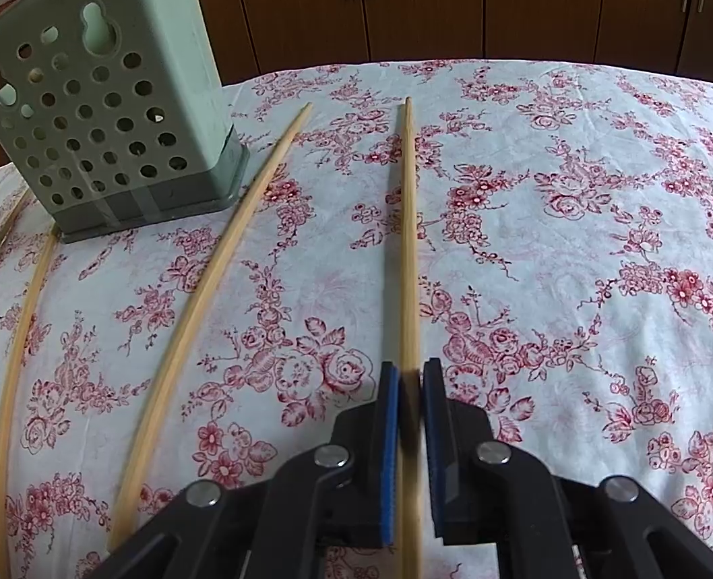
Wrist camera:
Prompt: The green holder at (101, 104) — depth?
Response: The distance between the lens and the green holder at (101, 104) is 15.2 centimetres.

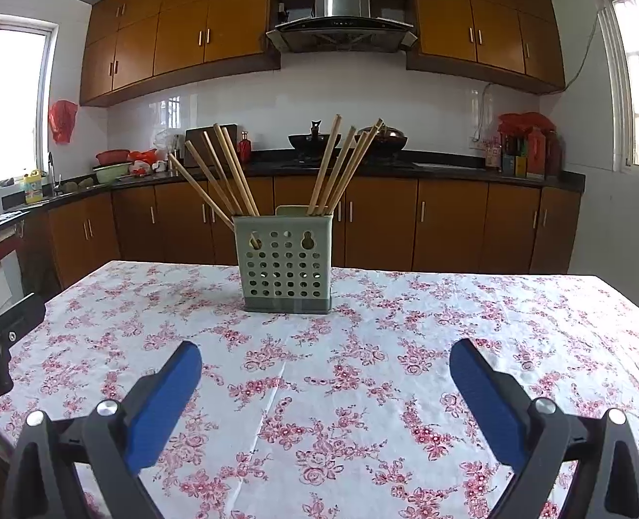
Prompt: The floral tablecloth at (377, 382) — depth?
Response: The distance between the lens and the floral tablecloth at (377, 382) is 29.6 centimetres.

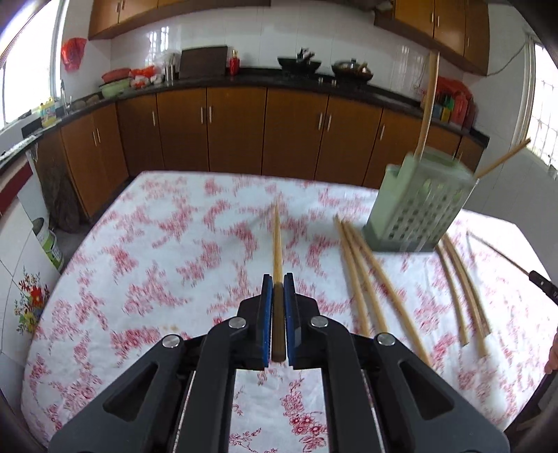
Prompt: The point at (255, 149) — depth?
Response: The distance between the lens and the point at (255, 149) is 138.5 centimetres.

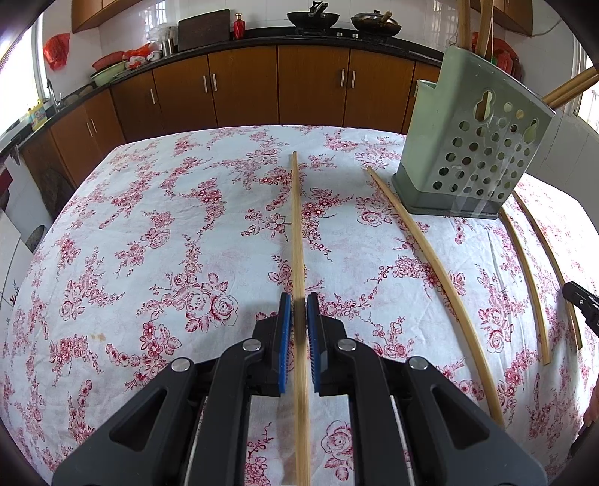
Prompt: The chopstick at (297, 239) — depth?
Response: The distance between the lens and the chopstick at (297, 239) is 16.0 centimetres.

